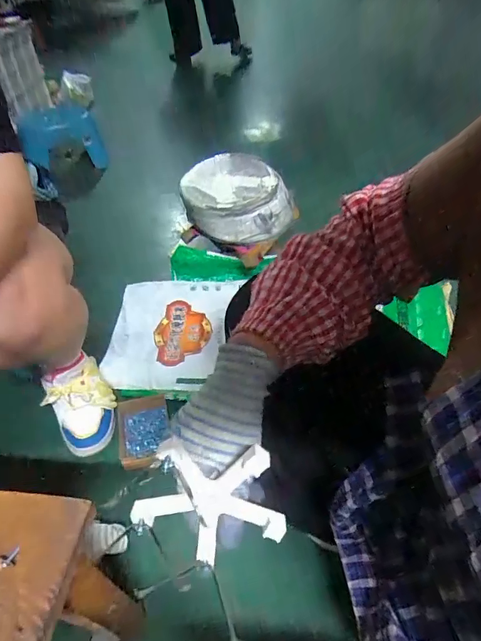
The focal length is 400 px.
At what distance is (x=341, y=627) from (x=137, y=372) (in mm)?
602

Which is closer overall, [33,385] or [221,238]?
[33,385]

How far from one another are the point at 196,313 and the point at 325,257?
2.339 feet

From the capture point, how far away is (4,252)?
53.5 cm

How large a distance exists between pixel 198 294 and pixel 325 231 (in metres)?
0.726

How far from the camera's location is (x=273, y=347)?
338 millimetres

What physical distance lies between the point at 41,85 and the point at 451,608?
2.681 m

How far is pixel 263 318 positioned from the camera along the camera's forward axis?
343mm

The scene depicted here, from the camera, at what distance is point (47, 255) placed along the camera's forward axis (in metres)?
0.595

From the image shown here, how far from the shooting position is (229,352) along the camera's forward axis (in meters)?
0.336

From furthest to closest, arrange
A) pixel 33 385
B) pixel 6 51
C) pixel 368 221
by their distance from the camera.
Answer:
1. pixel 6 51
2. pixel 33 385
3. pixel 368 221

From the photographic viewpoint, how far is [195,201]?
1.076 metres

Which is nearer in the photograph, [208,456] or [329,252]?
[208,456]

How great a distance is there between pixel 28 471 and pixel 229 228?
73.1 centimetres

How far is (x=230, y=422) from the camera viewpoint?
31.0 cm

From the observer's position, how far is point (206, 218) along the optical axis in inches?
40.86

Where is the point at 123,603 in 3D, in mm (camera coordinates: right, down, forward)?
(-162, 389, 553)

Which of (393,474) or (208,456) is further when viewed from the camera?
(393,474)

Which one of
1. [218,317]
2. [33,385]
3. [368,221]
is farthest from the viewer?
[218,317]

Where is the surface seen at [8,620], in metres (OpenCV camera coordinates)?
(-0.161, 0.208, 0.279)

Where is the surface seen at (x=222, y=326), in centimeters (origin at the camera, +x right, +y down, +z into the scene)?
(-4.6, 1.5, 100.9)

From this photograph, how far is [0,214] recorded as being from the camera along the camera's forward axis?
0.485 metres

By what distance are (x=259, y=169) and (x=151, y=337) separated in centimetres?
57.9
